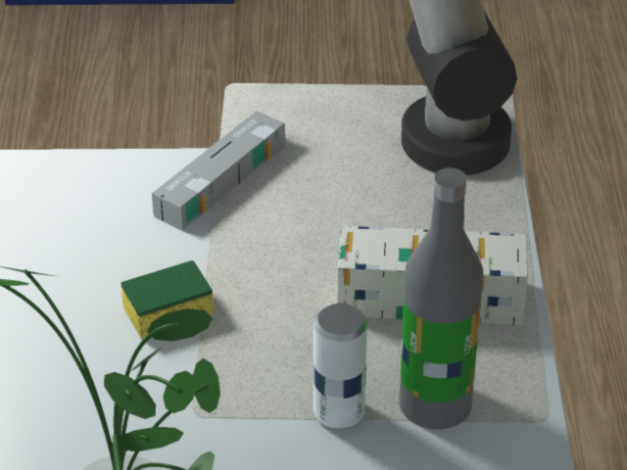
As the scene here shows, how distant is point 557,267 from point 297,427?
53.44 inches

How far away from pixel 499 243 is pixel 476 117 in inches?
8.57

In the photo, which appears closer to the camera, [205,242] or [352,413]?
[352,413]

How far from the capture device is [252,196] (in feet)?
6.71

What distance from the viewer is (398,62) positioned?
11.530 ft

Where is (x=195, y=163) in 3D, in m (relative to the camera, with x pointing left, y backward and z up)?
(0.140, -2.035, 0.085)

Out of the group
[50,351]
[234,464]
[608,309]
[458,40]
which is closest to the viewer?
[234,464]

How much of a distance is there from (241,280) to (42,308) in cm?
22.3

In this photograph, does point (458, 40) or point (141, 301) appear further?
point (458, 40)

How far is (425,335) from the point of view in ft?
5.51

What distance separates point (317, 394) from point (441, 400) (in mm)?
125

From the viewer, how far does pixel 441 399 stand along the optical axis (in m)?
1.73

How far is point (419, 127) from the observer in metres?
2.09

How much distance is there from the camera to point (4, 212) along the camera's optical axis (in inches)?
79.65

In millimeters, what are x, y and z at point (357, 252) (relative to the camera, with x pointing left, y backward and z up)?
(-47, -1860, -19)

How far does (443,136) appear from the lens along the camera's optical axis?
81.59 inches

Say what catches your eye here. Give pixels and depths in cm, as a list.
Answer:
- can [339, 365]: 169.6 cm
- sponge [165, 294]: 185.9 cm

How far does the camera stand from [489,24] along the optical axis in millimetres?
2028
